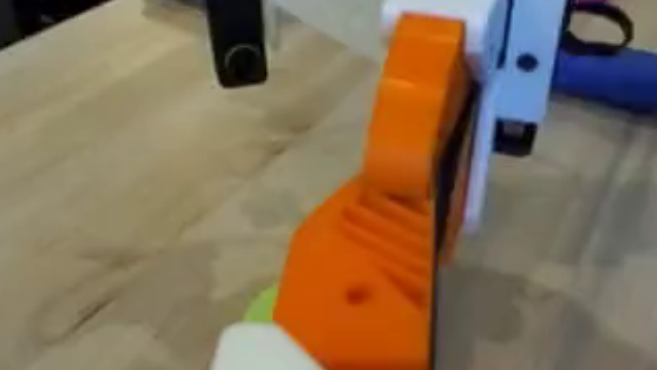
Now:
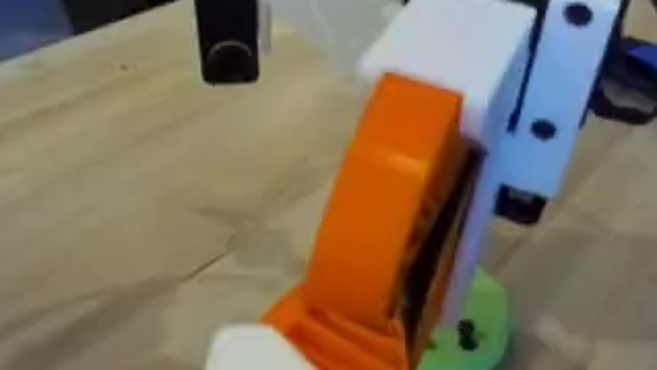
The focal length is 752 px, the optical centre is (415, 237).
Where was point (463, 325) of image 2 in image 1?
hidden
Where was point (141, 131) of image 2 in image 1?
[10, 177]
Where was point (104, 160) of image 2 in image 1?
out of view
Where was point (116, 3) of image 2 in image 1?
out of view
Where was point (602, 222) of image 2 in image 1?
[497, 214]
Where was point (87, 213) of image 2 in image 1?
out of view
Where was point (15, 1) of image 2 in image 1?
out of view
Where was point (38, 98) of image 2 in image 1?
out of view
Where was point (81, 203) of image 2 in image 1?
out of view
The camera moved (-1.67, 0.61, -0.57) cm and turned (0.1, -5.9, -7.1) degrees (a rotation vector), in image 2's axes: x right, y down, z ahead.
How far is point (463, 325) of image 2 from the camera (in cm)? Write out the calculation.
In image 1: hidden, so can't triangulate
Depth by eye: about 37.7 cm
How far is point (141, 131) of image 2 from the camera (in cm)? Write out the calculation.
In image 1: (10, 177)
Lens distortion: small
Corrected for the turn = (10, 177) rotated by (-0.1, 5.9, 7.1) degrees = (115, 139)
Parallax in x = 115 - 141 = -26 px
Pixels from centre = 115 - 415 = -300 px
Depth = (focal length * move right - pixels from centre * move ahead) / parallax = (752 * (-1.67) - (-300) * (-0.57)) / (-26) = (-1255.84 - 171) / (-26) = -1426.84 / (-26) = 54.9 cm
